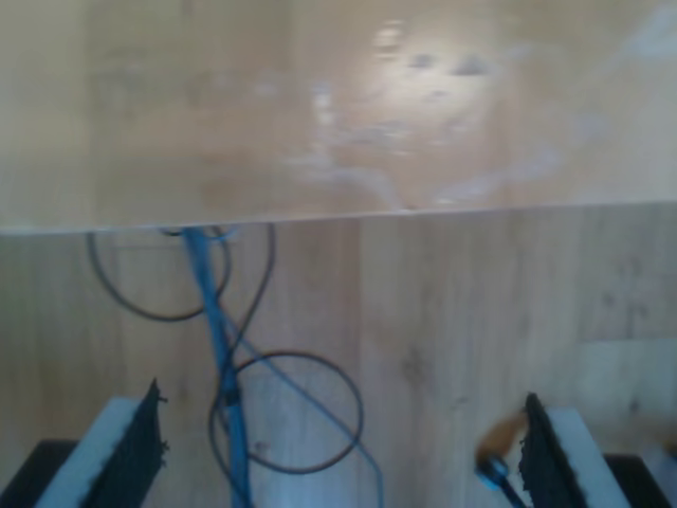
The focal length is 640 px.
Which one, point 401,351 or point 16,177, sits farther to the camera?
point 401,351

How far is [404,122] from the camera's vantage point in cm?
30.0

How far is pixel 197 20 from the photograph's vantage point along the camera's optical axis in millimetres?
280

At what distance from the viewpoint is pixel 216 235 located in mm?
311

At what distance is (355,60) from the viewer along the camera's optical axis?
292 millimetres

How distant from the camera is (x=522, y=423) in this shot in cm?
34.6

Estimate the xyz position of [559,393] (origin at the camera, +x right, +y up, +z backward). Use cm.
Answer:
(11.4, -7.6, -34.8)

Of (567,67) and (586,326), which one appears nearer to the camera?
(567,67)

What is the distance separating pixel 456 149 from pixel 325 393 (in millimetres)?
140

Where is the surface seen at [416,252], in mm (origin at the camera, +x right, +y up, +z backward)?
(36, 0, -327)

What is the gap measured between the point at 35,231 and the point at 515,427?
0.258 meters

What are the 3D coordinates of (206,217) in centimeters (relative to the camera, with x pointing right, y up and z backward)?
(-6.5, 1.6, -29.9)

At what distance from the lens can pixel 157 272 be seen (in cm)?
31.5

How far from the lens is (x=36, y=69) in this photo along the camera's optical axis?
27.6 centimetres

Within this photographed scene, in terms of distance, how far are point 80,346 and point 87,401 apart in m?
0.029

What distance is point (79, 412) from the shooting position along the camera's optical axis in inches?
12.90

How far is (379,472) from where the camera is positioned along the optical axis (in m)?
0.345

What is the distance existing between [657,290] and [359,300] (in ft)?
0.519

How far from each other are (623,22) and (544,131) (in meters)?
0.058

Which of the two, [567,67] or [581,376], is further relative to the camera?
[581,376]

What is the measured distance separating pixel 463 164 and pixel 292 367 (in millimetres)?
133
